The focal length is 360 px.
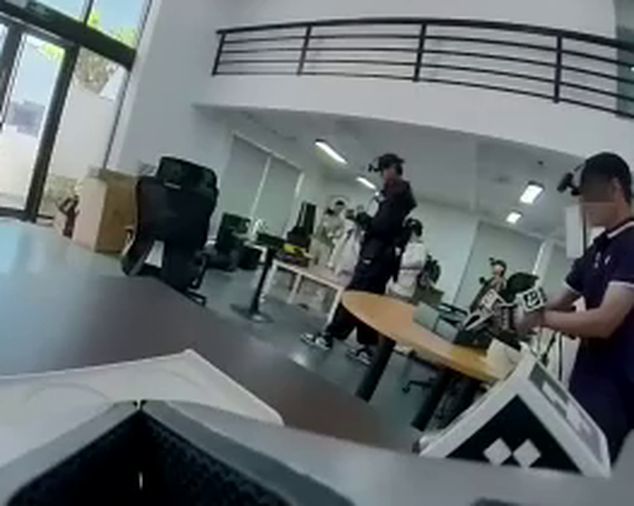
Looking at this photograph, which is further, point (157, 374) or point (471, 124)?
point (471, 124)

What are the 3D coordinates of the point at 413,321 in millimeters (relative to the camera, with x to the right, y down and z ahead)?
(430, 298, 1735)

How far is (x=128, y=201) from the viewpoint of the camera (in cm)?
386.2

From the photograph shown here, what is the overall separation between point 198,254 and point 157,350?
182.9 centimetres

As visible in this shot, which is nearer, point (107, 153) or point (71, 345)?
point (71, 345)

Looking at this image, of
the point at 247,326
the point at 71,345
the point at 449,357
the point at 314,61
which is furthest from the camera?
the point at 314,61

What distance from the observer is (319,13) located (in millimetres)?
4821

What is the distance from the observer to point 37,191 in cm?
363.4

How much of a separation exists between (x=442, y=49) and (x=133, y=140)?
4.176 m

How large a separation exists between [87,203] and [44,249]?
33.70 inches

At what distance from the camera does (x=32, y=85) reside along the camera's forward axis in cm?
316.7

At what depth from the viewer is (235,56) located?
17.492ft

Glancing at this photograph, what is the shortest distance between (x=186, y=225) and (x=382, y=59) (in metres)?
3.698

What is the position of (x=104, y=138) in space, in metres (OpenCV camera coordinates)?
(-2.856, -1.652, 4.352)

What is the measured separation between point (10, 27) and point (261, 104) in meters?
3.520

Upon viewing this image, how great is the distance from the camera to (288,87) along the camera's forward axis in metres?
4.903

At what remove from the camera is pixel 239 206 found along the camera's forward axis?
24.386 ft

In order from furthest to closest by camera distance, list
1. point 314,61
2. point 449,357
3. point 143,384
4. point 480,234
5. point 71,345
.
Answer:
point 480,234
point 314,61
point 449,357
point 71,345
point 143,384

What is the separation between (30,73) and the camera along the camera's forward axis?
10.137 ft

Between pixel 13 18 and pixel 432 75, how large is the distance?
499.4cm

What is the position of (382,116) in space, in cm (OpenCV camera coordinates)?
(83.2, -156.6, 443.9)

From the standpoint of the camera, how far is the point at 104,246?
3746 millimetres

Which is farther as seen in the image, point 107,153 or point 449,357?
point 107,153
